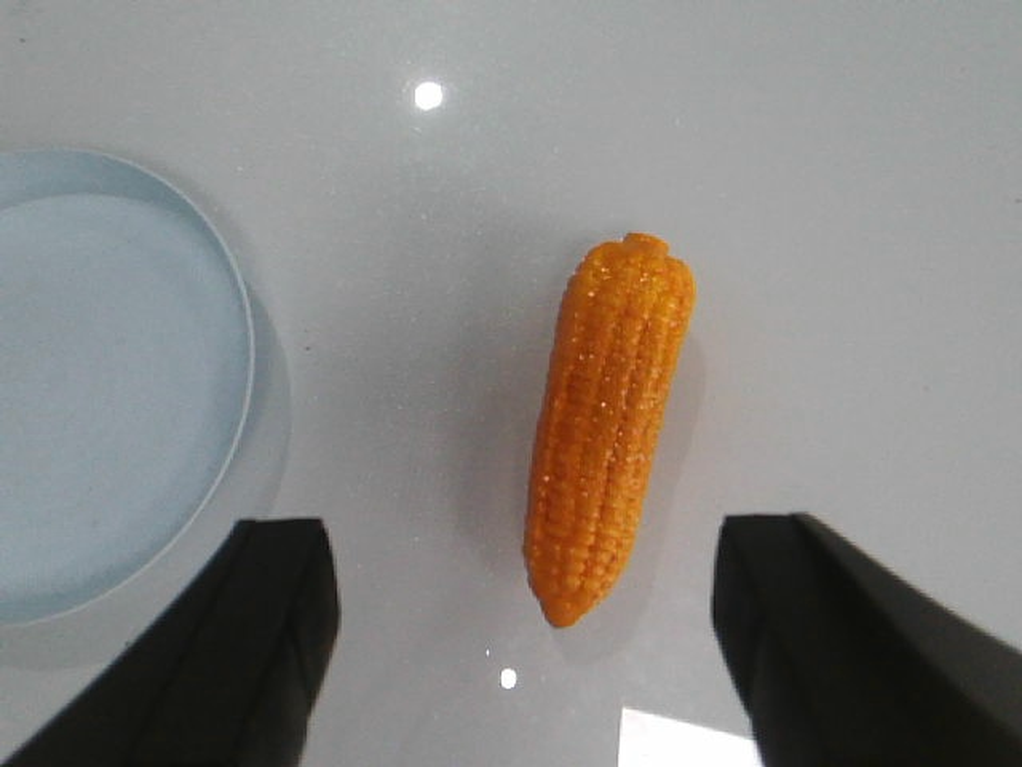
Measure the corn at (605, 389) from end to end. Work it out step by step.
Actual span ~ 13.8 cm
Edges: (547, 620), (645, 235)
Span in pixels = sqrt((645 - 547)**2 + (620 - 235)**2) = 397 px
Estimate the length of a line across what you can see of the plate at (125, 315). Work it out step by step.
Actual span ~ 16.5 cm
Edges: (126, 163), (126, 579)
Span in pixels = 579 - 163 = 416 px
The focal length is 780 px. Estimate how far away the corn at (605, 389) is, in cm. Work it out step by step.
Distance = focal length * actual span / span in pixels = 780 * 13.8 / 397 = 27.1 cm
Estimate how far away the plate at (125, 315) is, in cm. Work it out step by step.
Distance = focal length * actual span / span in pixels = 780 * 16.5 / 416 = 30.9 cm
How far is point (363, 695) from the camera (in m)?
0.292
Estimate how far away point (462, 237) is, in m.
0.323
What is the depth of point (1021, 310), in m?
0.303
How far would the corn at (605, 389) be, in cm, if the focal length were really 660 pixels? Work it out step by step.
Distance = focal length * actual span / span in pixels = 660 * 13.8 / 397 = 22.9 cm
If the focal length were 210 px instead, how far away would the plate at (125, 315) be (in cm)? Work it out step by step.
Distance = focal length * actual span / span in pixels = 210 * 16.5 / 416 = 8.3 cm
